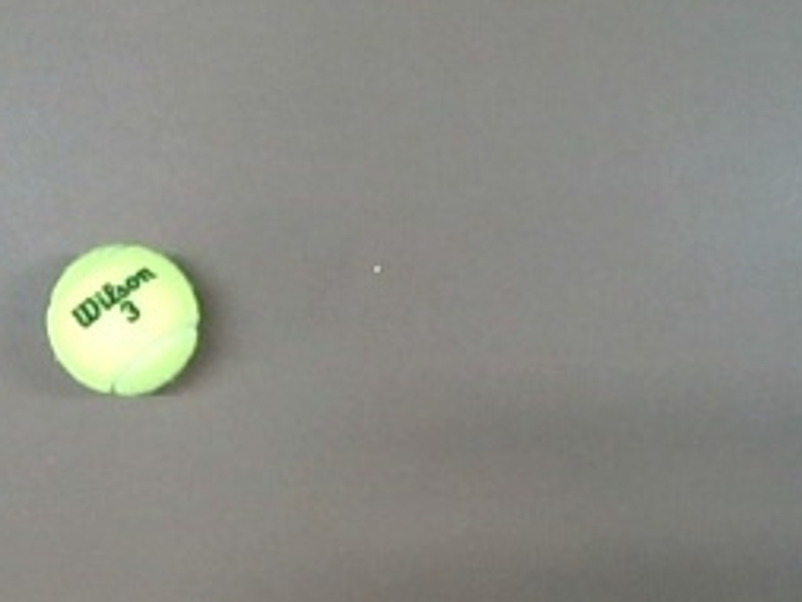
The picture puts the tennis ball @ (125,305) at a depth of 21 in.
